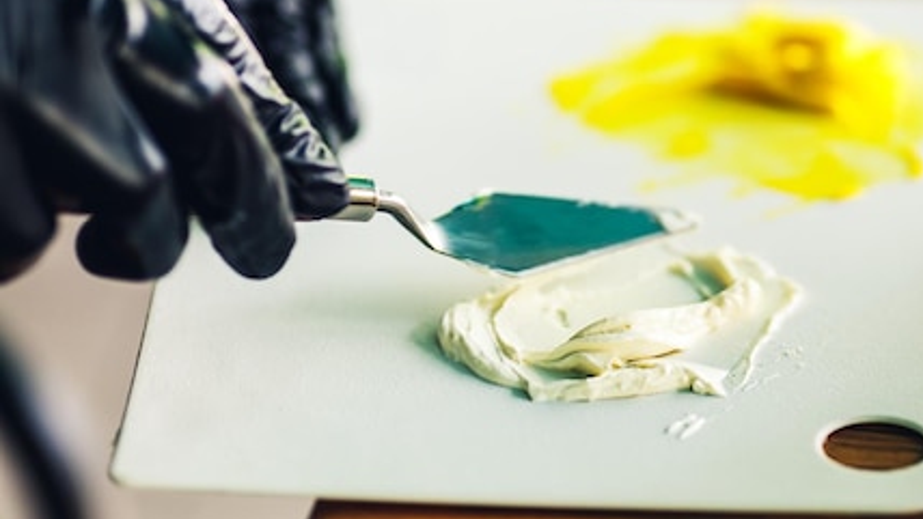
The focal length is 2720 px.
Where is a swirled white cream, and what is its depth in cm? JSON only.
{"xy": [624, 326], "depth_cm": 71.4}
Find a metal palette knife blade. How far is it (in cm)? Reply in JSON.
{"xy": [518, 225], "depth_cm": 75.4}
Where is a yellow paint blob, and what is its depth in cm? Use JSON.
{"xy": [775, 104], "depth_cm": 87.1}
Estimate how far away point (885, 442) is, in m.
0.685
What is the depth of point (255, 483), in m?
0.669
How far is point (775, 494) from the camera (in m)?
0.658
